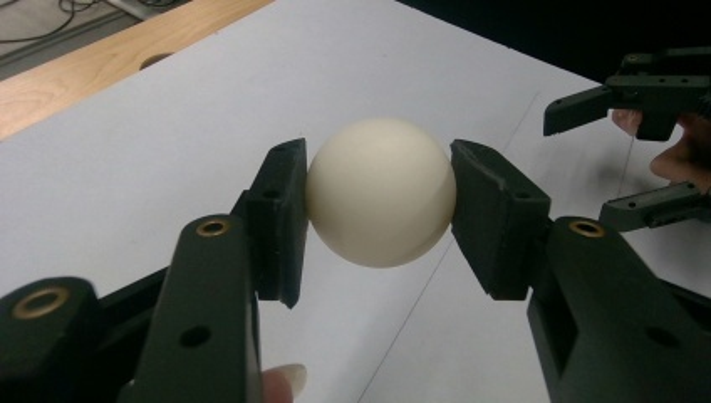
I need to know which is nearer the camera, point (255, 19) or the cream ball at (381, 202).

cream ball at (381, 202)

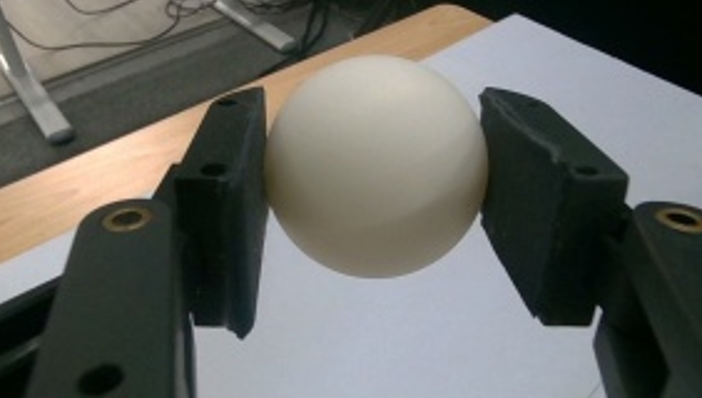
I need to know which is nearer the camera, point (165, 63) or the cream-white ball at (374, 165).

cream-white ball at (374, 165)

